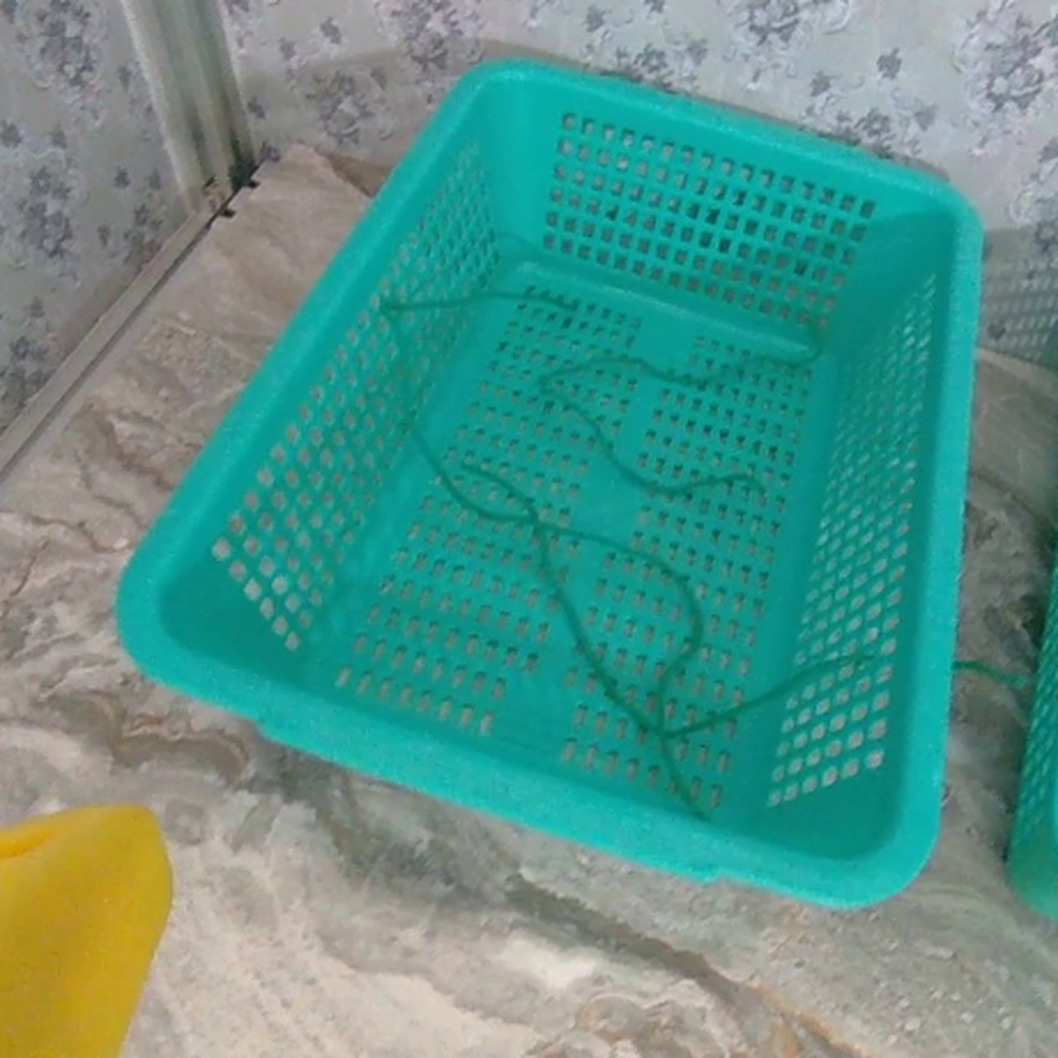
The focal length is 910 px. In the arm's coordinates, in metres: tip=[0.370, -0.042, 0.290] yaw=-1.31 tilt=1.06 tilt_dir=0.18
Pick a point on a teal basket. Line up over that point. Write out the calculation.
Teal basket: pixel (562, 534)
Going straight down, the gripper lands at: (502, 1054)
Offset right in the image: about 0.013 m
Offset up in the image: about 0.212 m
Image right, in the arm's axes = (cos(yaw), sin(yaw)) = (cos(-1.31), sin(-1.31)) = (0.258, -0.966)
Image up, in the arm's axes = (-sin(yaw), cos(yaw)) = (0.966, 0.258)
Move = offset right * image right + offset up * image up = 0.013 * (0.258, -0.966) + 0.212 * (0.966, 0.258) = (0.208, 0.042) m
Goal = tip + move = (0.370, -0.042) + (0.208, 0.042) = (0.578, 0.000) m
Length of the move = sqrt(0.208^2 + 0.042^2) = 0.212 m
Lined up to begin with (within 0.02 m)? 0.212 >= 0.02, so no
